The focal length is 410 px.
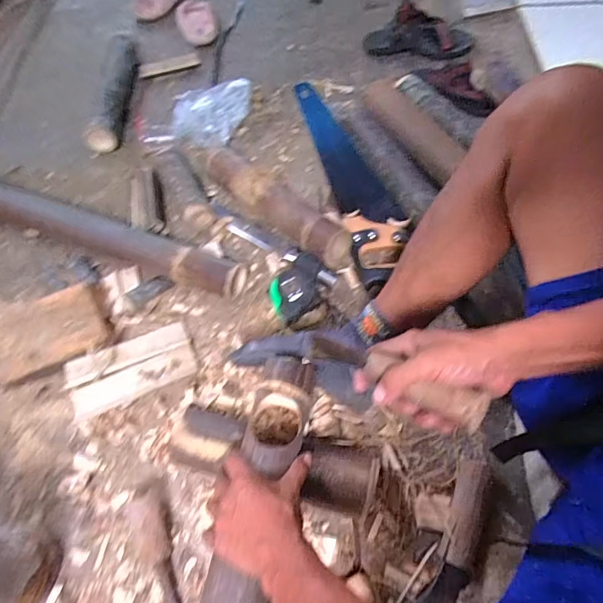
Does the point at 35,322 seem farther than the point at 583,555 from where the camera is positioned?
Yes

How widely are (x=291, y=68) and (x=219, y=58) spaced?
0.192 m

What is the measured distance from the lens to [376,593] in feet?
1.693

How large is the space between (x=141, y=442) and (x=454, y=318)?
51.8cm

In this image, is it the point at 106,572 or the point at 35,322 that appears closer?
the point at 106,572

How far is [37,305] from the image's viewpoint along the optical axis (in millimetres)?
640

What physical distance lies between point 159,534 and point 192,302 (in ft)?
1.145

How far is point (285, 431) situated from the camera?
1.923 ft

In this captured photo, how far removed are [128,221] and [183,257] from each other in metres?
0.239

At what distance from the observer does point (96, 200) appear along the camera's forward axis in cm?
87.1

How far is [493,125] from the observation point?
1.476 feet

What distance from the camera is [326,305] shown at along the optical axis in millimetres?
691

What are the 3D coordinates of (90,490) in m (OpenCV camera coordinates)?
(-0.291, 0.261, 0.570)

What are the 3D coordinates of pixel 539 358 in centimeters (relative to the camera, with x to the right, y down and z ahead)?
(20.4, 4.9, 35.4)

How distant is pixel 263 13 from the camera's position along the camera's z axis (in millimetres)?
1096

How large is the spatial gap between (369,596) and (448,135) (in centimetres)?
76.9

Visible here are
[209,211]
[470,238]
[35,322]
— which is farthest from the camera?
[209,211]

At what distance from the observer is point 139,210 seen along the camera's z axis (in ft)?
2.640

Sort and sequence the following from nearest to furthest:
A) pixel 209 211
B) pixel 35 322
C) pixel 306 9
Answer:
pixel 35 322 < pixel 209 211 < pixel 306 9

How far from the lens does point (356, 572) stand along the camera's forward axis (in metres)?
0.526

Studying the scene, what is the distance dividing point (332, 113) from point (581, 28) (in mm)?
658

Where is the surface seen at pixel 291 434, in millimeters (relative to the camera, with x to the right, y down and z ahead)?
(-14, 189, 585)

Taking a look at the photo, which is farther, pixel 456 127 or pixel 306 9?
pixel 306 9
